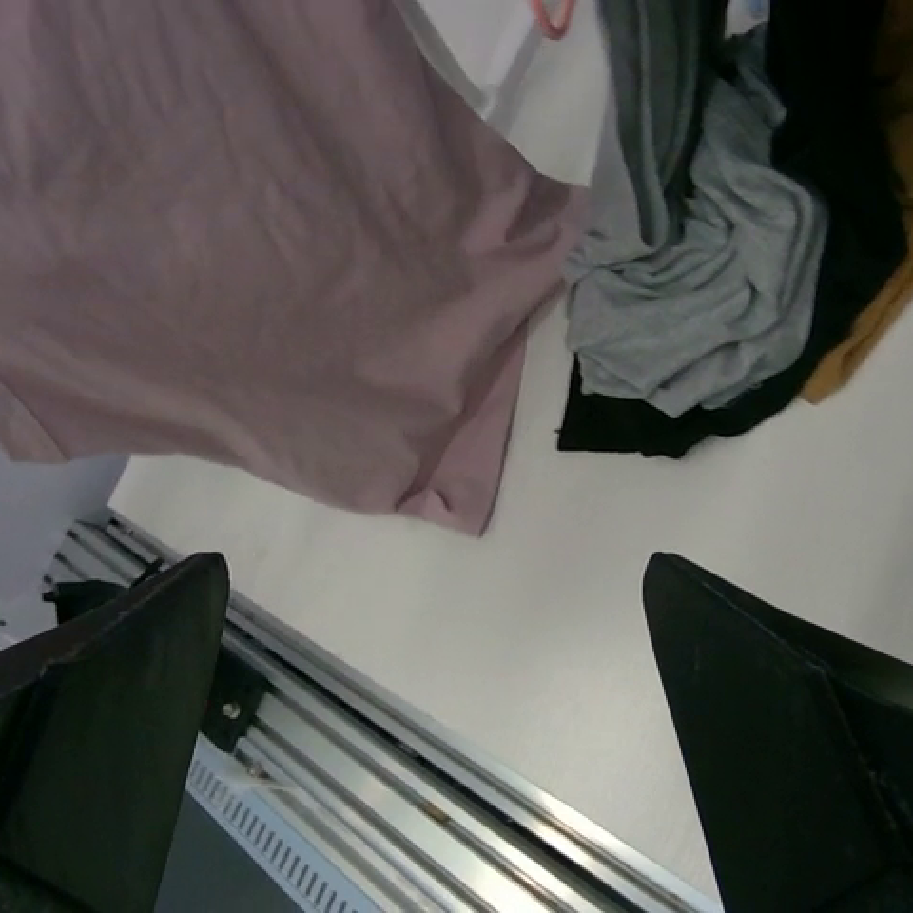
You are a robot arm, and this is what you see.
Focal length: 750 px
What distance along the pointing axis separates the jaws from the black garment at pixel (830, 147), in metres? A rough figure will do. 0.31
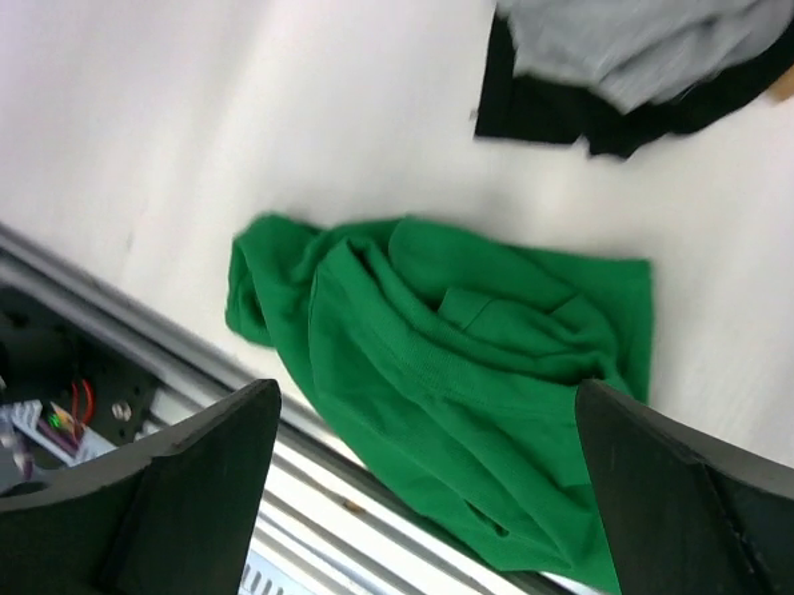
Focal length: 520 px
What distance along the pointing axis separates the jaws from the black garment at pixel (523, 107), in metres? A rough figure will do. 0.23
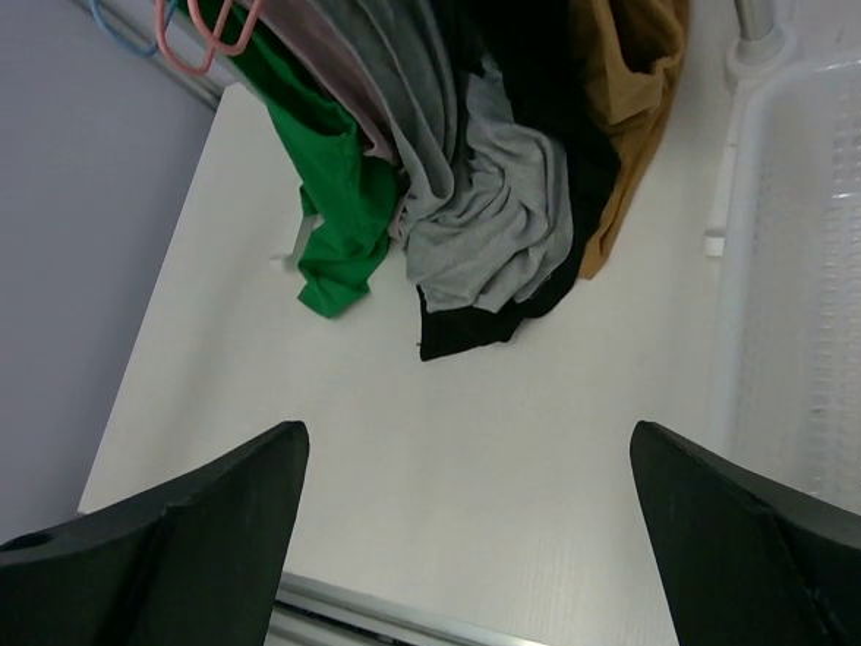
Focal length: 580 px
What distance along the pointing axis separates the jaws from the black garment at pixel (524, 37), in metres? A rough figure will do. 0.35
